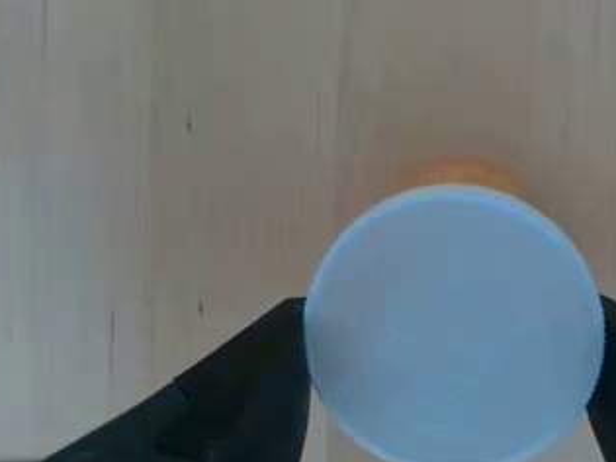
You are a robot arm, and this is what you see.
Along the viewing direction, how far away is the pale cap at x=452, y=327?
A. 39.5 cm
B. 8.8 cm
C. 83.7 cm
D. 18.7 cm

B.

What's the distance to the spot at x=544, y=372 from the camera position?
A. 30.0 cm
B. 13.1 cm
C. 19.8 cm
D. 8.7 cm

D.

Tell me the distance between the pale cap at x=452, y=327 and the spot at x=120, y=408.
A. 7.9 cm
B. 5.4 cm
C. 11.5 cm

C.

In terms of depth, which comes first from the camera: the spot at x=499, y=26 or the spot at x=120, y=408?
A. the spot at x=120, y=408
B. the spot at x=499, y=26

B.

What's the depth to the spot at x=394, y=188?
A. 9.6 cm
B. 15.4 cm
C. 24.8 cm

B.

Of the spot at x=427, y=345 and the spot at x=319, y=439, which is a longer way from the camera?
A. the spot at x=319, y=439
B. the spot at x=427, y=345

A.

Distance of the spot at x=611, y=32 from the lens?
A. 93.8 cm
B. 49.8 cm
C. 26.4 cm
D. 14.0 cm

D.

